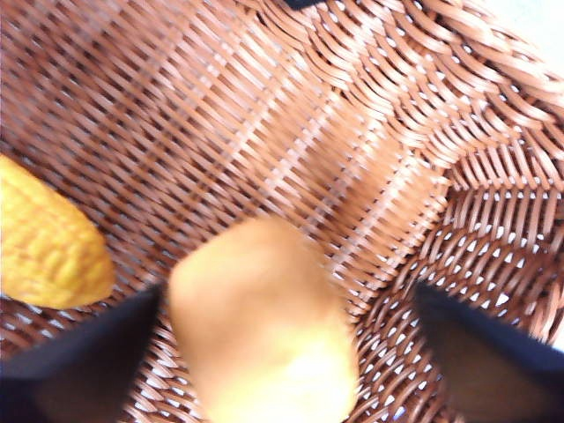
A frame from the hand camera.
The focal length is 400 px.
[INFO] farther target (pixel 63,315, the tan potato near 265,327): pixel 63,315
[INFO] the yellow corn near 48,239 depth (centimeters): 14
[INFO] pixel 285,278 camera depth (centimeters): 10
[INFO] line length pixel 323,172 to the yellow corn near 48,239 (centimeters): 11
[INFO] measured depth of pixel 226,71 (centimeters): 17
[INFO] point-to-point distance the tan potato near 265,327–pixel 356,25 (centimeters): 13
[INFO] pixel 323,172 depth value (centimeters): 18
